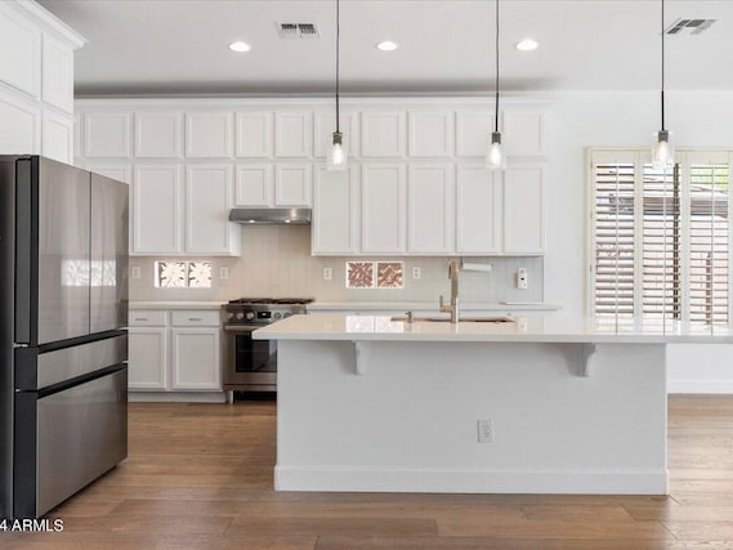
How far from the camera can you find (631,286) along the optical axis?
18.7ft

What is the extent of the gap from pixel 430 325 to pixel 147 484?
5.76ft

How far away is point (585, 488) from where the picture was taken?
3163 millimetres

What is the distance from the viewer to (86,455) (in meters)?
3.24

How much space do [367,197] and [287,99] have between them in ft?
3.72

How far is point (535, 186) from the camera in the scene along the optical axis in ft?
17.8

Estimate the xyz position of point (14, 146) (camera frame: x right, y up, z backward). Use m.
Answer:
(-2.00, 0.73, -3.59)

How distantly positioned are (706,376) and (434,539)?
14.0 ft

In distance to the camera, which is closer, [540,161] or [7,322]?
[7,322]

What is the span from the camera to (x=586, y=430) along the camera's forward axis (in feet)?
10.4

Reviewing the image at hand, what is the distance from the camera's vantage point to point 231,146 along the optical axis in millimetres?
5592

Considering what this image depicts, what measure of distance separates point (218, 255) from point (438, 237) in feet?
6.56

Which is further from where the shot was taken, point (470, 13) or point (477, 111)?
point (477, 111)

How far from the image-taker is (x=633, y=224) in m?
5.72

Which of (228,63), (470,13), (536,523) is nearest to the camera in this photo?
(536,523)

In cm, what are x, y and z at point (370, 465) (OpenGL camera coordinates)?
(2, -100, -325)

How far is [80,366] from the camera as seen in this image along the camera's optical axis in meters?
3.17

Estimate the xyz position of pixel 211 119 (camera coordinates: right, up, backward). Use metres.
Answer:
(-1.38, 1.39, -5.59)

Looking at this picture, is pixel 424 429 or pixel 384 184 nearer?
pixel 424 429

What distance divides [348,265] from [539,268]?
179cm

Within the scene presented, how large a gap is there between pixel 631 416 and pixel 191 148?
4.23 m

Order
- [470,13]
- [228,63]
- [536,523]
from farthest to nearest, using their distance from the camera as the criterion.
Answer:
1. [228,63]
2. [470,13]
3. [536,523]

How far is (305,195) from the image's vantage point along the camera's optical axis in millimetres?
5559
